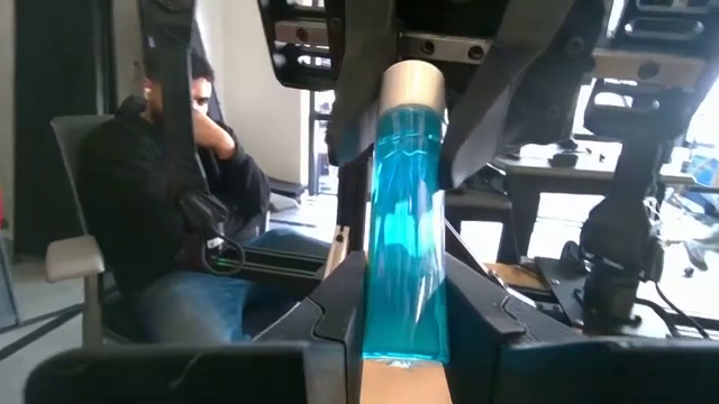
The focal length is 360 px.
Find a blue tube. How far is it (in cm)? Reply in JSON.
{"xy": [406, 301], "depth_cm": 8.0}
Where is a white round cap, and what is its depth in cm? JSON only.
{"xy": [412, 80], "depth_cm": 10.9}
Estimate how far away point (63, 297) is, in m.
1.81
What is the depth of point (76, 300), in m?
1.80
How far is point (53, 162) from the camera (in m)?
2.15
